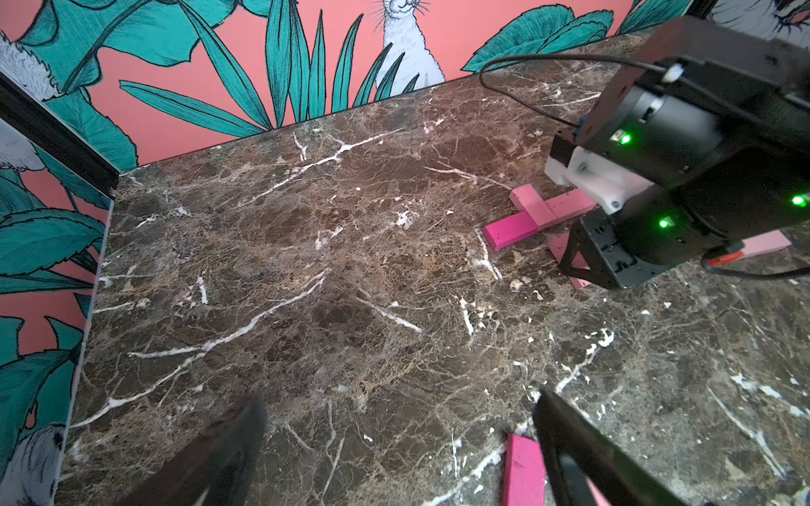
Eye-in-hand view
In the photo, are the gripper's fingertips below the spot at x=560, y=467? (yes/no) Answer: no
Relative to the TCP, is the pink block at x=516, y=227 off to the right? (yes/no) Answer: yes
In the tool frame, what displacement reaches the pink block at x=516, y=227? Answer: 0.148 m to the right, 0.054 m down and 0.265 m forward
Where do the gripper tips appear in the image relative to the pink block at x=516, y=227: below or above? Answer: below
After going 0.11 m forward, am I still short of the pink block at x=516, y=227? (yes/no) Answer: yes
